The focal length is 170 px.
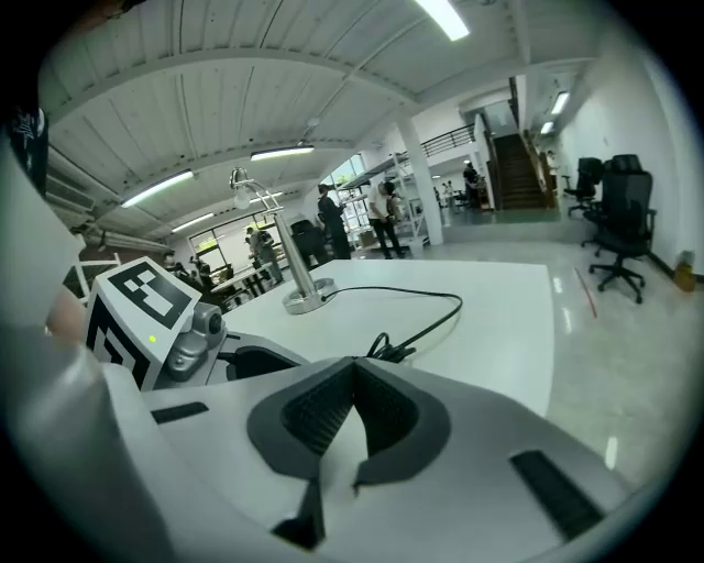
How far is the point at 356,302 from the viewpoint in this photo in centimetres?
34.3

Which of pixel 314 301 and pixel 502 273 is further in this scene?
pixel 314 301

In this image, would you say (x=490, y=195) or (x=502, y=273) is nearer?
(x=502, y=273)

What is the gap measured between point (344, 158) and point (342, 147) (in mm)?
541

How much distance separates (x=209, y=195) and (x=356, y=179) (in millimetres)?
3850

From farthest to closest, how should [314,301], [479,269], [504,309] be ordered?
[314,301], [479,269], [504,309]

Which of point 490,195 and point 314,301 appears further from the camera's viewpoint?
point 490,195

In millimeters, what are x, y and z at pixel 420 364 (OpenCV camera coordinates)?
(73, 96, 163)

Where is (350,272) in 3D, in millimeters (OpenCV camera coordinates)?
(-13, -19, 564)

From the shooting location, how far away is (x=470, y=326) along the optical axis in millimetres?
183

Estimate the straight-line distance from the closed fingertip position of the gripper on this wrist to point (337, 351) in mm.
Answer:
134

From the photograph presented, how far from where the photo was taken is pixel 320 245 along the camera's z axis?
2.371 m

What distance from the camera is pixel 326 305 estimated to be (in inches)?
14.98

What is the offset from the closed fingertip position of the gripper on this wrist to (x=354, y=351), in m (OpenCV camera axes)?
(0.008, 0.049, 0.112)

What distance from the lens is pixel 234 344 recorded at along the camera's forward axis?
0.133 m

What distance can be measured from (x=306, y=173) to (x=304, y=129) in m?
2.450

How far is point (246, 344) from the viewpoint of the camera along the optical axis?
0.466 feet

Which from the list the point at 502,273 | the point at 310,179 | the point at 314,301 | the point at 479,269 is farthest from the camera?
the point at 310,179

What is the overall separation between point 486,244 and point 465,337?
10.335 ft

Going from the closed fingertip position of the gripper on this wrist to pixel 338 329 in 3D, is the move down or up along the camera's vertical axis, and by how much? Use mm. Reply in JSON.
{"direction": "down", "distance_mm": 36}

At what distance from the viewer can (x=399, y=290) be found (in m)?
0.315

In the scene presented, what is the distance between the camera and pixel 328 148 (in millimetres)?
3262

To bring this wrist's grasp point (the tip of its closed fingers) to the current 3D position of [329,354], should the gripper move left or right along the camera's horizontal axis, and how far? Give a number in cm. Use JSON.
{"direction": "left", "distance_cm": 2.9}

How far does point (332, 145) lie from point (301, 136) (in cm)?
111.7

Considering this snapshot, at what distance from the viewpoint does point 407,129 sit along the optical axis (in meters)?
2.461

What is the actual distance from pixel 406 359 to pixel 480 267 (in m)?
0.259

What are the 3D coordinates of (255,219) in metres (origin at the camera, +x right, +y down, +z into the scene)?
(-3.459, -2.054, 5.156)
